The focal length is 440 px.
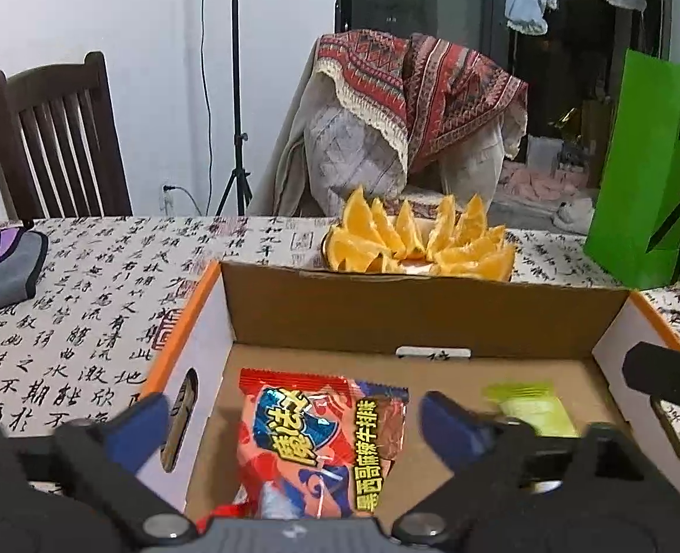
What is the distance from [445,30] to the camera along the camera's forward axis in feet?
5.44

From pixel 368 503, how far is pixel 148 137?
4.502ft

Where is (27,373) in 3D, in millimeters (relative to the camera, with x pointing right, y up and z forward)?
(-238, -74, 270)

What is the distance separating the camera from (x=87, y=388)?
0.879ft

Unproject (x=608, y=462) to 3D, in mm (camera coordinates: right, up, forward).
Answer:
(61, -40, 78)

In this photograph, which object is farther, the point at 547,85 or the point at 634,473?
the point at 547,85

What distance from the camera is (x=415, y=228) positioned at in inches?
17.71

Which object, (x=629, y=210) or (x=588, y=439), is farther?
(x=629, y=210)

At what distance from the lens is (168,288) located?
0.39 meters

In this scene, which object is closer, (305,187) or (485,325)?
(485,325)

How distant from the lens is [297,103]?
107.3 cm

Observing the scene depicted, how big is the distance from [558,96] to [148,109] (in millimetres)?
2903

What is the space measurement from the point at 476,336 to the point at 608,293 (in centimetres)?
11.5

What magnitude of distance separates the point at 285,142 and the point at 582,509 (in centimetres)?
112.3

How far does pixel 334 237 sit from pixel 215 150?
1.38 m

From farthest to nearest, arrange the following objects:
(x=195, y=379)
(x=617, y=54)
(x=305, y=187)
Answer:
(x=617, y=54) → (x=305, y=187) → (x=195, y=379)

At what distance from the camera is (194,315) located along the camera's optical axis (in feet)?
0.79

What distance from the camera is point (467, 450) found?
0.10 meters

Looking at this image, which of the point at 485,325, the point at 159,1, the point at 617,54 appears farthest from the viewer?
the point at 617,54

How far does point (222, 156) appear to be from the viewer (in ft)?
5.28

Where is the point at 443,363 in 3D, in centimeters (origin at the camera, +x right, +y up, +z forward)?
(7.9, -6.5, 32.2)

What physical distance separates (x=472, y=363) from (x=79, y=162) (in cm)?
86.4

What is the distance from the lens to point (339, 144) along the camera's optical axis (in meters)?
0.96
